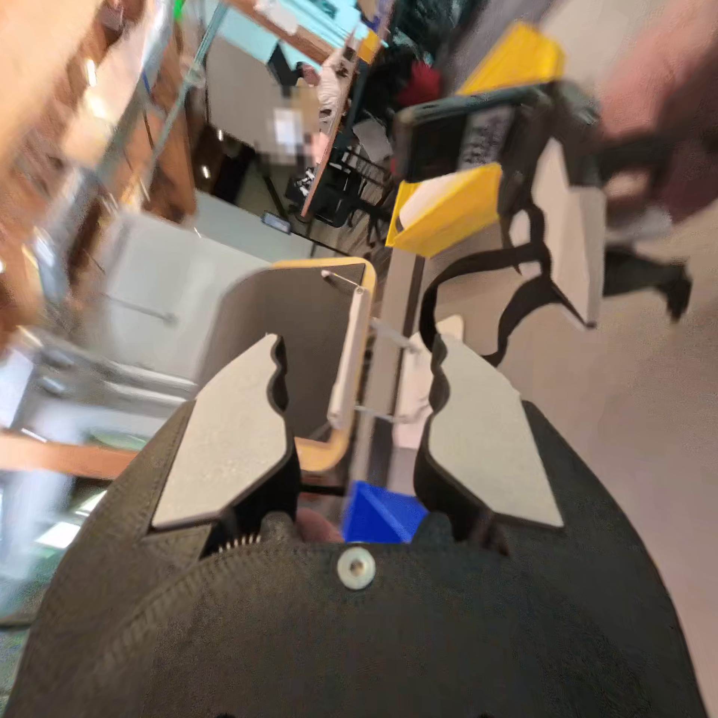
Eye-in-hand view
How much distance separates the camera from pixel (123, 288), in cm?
About 408.0 cm
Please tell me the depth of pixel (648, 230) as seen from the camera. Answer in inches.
About 5.9 in
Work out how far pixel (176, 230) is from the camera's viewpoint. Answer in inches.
About 175.2 in
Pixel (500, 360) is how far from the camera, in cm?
About 36.0 cm
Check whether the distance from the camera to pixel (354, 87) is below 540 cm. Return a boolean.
True
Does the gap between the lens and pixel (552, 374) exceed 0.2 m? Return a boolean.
True
